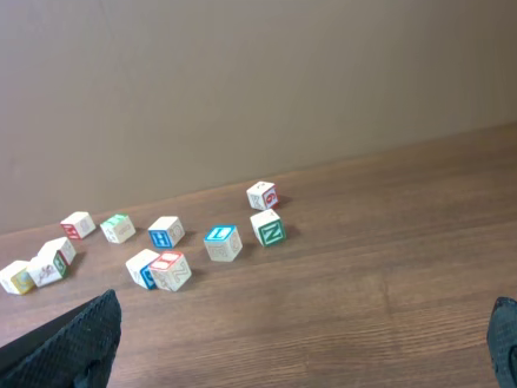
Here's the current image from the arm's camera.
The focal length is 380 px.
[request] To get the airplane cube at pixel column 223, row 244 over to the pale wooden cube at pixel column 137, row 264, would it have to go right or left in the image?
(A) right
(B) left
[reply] (B)
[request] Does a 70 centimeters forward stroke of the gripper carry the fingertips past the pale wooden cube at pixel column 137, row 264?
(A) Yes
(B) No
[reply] (A)
